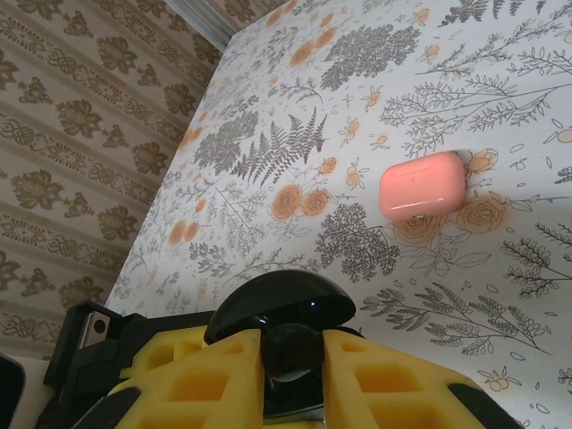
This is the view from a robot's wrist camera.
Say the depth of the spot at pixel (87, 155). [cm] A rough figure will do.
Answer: Estimated at 62 cm.
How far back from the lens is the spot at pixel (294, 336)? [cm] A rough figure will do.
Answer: 8 cm.
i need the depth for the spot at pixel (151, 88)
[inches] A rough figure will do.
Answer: It's about 27 in away.
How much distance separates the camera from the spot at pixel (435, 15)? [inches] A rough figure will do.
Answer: Close to 13 in.
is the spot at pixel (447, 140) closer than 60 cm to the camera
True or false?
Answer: true
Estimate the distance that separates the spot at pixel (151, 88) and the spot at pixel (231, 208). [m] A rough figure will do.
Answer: Somewhere around 0.41 m.
